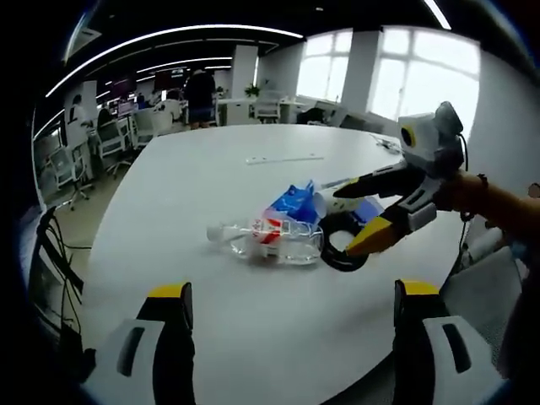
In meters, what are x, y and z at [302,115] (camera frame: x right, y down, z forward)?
(0.221, -1.491, 2.575)

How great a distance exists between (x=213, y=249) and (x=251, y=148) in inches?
19.67

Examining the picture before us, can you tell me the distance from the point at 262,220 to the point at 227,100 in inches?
128.62

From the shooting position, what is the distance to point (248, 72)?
426.8cm

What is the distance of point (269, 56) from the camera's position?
14.701 feet

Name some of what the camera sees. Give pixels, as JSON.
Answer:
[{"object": "orange sleeve", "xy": [498, 205]}]

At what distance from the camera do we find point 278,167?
1.772 ft

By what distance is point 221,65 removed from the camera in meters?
4.164

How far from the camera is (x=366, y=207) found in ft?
1.313

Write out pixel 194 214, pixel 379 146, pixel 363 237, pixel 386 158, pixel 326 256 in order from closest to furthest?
pixel 363 237, pixel 326 256, pixel 194 214, pixel 386 158, pixel 379 146

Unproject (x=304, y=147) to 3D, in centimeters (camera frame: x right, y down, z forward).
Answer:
(6.7, -26.6, 74.2)

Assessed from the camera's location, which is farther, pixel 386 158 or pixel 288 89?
pixel 288 89

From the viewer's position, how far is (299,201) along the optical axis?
367 mm

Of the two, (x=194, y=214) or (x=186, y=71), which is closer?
(x=194, y=214)

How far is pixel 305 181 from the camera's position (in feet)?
1.600

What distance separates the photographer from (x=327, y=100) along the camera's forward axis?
3163mm

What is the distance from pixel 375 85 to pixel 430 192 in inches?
122.54

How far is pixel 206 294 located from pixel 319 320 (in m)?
0.157
